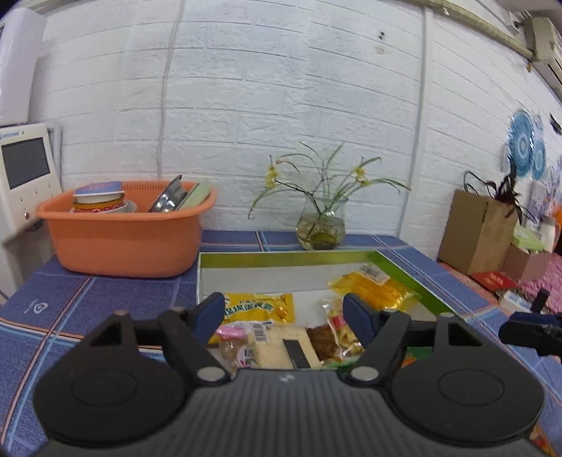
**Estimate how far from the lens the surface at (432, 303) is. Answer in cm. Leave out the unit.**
29.1

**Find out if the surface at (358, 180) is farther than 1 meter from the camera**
no

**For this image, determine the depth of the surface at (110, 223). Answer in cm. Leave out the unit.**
30.3

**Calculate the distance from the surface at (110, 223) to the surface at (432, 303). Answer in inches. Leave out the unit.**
17.5

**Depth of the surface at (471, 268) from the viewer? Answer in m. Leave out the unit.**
0.684

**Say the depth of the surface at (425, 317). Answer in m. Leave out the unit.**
0.299

